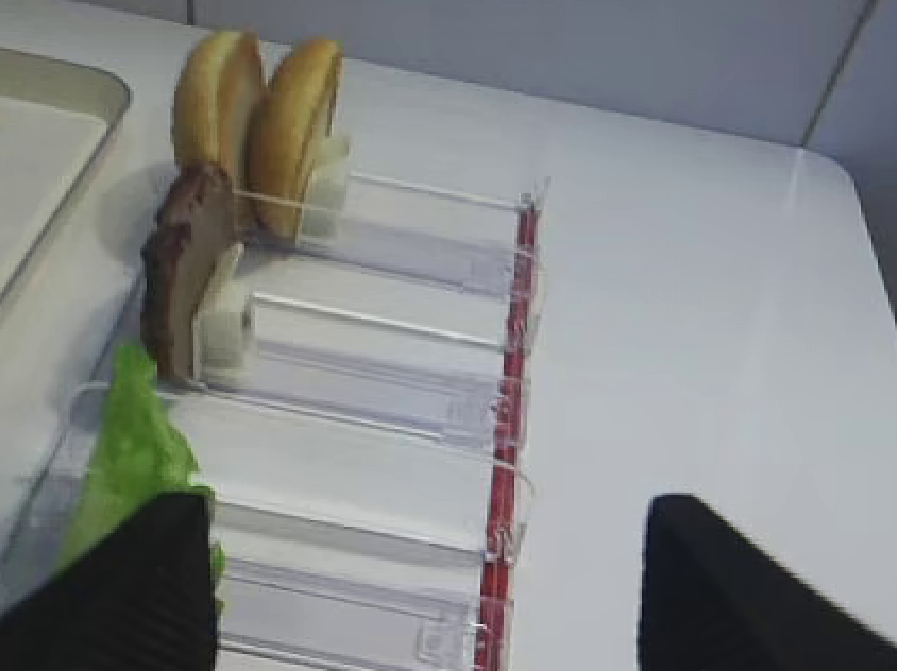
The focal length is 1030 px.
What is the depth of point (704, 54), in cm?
64.2
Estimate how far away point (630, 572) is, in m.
0.421
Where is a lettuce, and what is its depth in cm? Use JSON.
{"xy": [143, 459], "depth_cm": 31.2}
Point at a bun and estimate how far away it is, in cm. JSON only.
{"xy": [294, 117], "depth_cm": 47.2}
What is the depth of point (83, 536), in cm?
33.2
